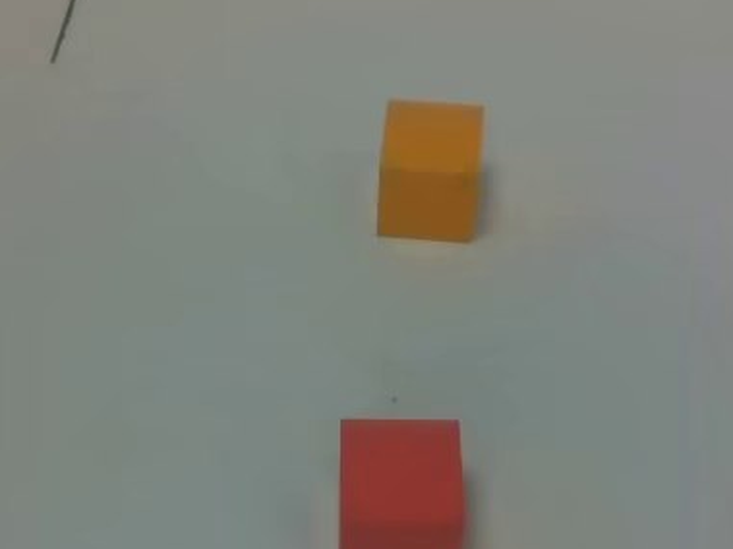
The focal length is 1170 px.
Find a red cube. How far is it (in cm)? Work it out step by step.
Location: (397, 497)
Edge pixels: (339, 500), (465, 500)
Apparent span = 465 - 339 = 126 px
Actual span ~ 4.0 cm
Depth = focal length * actual span / apparent span = 1170 * 4.0 / 126 = 37.1 cm
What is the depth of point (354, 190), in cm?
52.5
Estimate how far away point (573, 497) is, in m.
0.42
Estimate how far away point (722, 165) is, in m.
0.54
